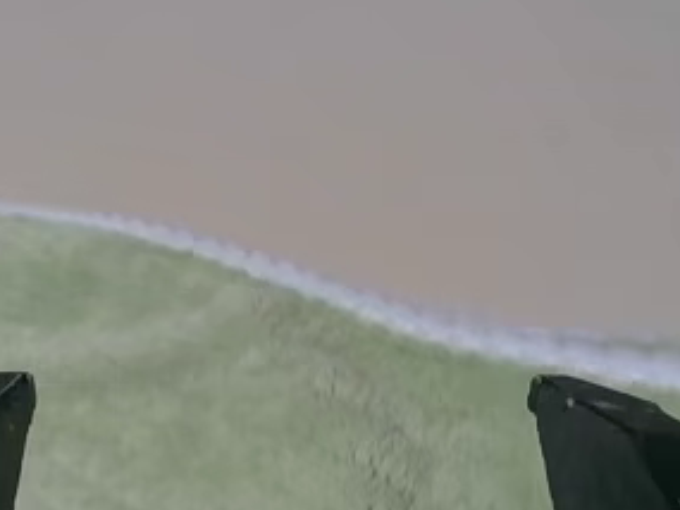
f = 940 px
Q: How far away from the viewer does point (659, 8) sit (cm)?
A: About 33.2 cm
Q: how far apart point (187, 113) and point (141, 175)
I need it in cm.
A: About 3.8 cm
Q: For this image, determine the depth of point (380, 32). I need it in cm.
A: About 38.6 cm
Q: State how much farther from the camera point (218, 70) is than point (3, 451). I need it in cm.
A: About 30.3 cm
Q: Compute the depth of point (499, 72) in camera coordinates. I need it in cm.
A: About 33.8 cm
